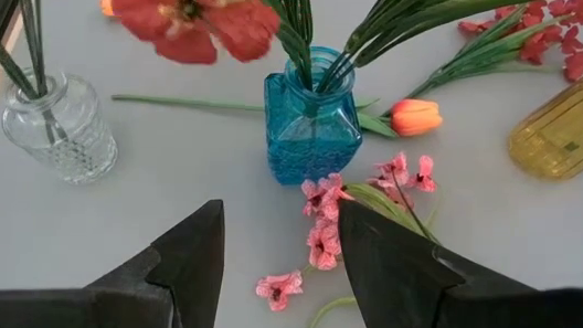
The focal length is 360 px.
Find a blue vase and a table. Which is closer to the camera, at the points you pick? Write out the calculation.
Blue vase: at (309, 119), depth ~ 24.6 cm
Table: at (251, 243), depth ~ 30.6 cm
Compare the depths: 24.6 < 30.6
Closer to the camera: blue vase
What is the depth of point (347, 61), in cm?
19.9
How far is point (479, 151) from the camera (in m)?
0.351
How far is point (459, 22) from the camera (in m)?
0.437
